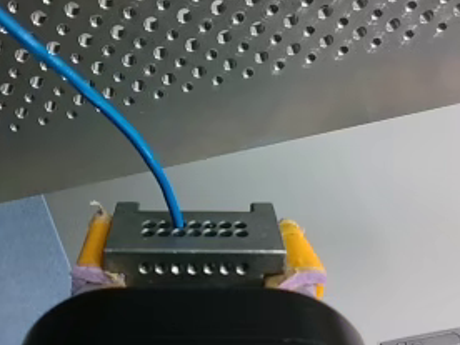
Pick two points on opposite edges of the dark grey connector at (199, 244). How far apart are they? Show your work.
Real span ≈ 4.0 cm
Edges: (105, 244), (284, 244)
Span in the image = 284 − 105 = 179 px
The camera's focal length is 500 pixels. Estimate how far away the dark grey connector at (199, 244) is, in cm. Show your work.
Depth = focal length × real span ÷ span in the image = 500 × 4.0 ÷ 179 = 11.2 cm
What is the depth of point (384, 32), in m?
0.307
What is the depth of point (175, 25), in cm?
29.5
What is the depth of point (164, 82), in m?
0.325
